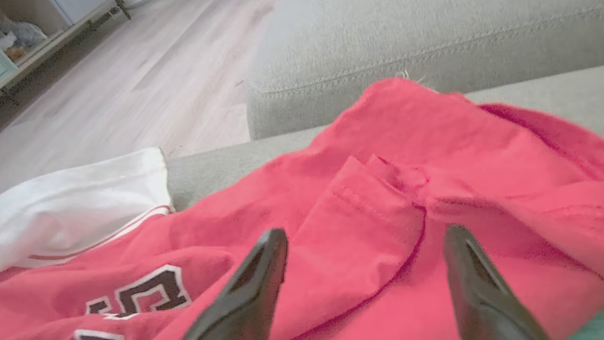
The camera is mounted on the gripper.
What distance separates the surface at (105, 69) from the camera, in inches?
83.6 in

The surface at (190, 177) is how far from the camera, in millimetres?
301 mm

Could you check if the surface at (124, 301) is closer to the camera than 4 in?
no

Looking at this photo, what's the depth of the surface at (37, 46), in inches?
93.3 in

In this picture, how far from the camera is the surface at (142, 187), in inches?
10.4 in

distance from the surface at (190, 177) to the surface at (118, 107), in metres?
1.490 m

